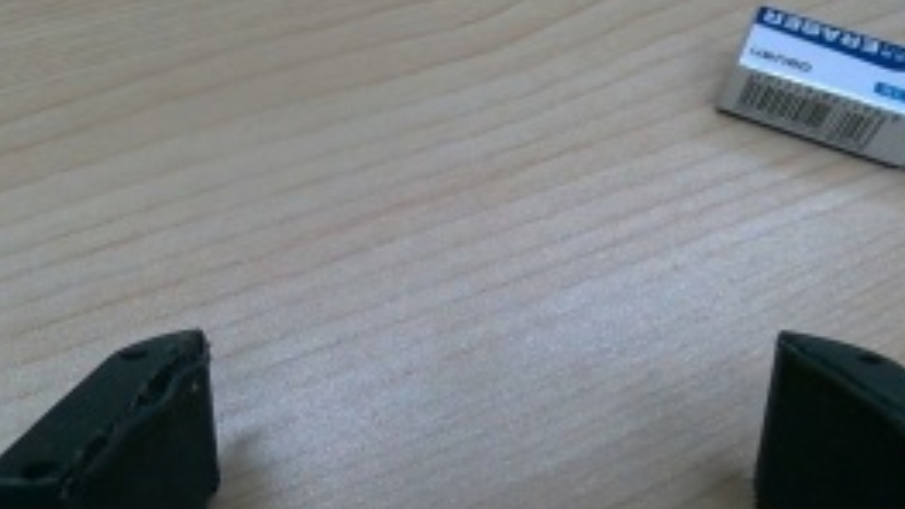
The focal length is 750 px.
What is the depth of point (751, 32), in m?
0.13
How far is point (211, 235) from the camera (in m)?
0.12
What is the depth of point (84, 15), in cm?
15.1
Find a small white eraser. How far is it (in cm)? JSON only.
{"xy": [872, 98], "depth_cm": 12.3}
